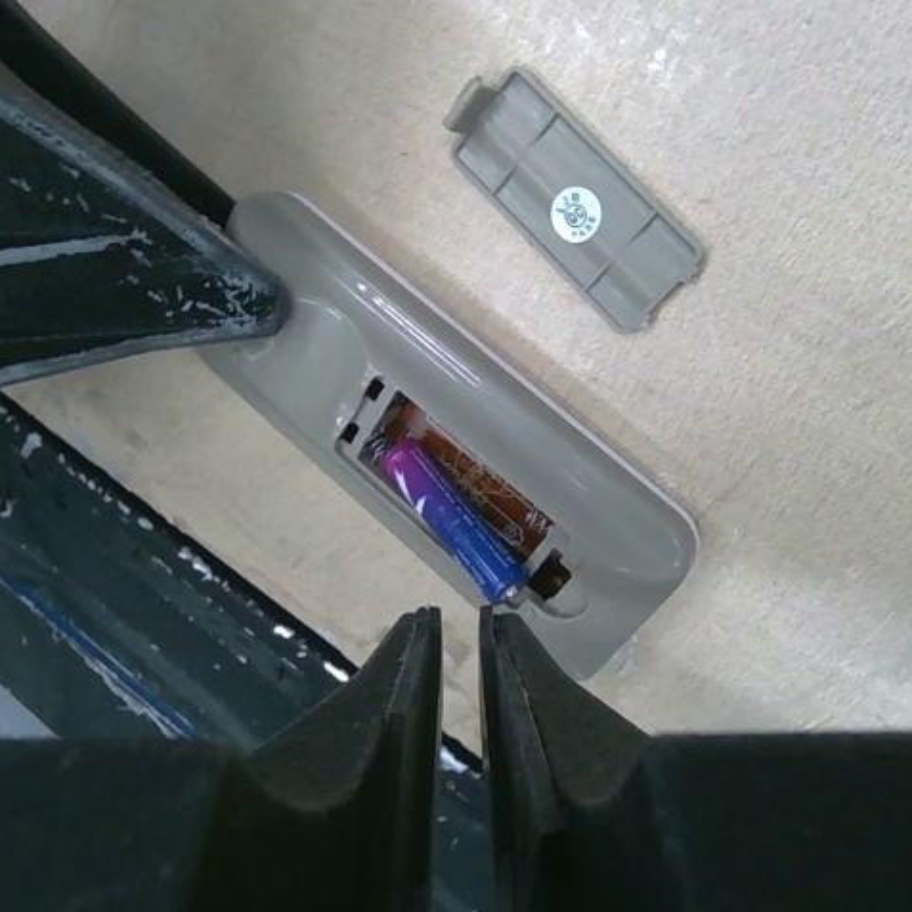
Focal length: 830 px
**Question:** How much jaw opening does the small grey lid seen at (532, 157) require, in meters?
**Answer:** ~0.024 meters.

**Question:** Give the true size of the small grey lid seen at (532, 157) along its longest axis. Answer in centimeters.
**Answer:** ~5.9 centimeters.

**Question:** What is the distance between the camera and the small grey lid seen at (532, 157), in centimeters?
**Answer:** ~17.3 centimeters.

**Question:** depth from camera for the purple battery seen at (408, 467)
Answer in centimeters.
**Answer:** ~18.7 centimeters.

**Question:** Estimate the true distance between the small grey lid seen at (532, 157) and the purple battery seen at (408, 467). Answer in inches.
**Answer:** ~2.8 inches.

